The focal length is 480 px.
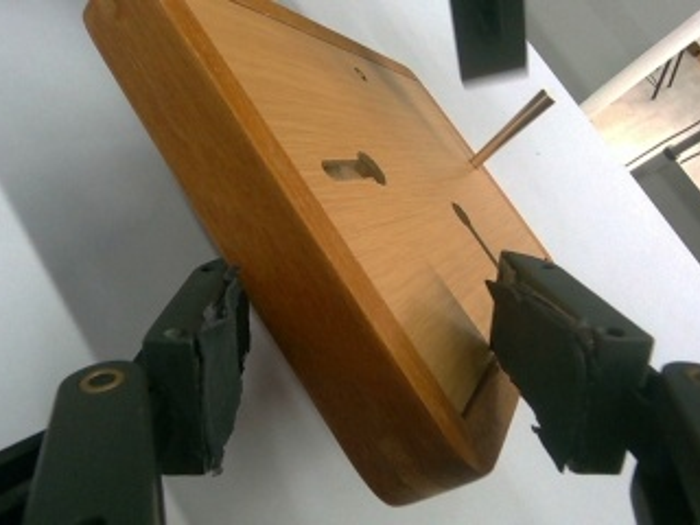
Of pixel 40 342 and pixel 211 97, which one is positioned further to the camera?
pixel 40 342

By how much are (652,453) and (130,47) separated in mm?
105

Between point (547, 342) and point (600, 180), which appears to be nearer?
point (547, 342)

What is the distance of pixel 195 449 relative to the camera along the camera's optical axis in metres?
0.069

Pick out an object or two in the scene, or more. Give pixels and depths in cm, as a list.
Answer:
- board [372, 230]: 9.4 cm

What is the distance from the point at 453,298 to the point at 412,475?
0.043 metres

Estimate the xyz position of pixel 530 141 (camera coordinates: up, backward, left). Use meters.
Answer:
(0.081, -0.320, -0.120)

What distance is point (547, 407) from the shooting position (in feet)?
0.264

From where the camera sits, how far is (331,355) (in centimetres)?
8.0

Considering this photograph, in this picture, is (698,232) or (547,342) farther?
(698,232)

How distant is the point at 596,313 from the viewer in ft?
0.252

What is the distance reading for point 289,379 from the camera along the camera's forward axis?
143 millimetres

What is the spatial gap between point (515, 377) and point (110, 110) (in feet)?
0.474

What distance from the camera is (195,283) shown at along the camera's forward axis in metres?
0.082

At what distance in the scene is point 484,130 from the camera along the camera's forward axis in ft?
0.958

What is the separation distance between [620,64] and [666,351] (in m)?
1.522

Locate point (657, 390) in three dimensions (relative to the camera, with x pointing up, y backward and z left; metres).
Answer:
(-0.018, -0.066, -0.042)

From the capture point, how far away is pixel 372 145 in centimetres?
14.0
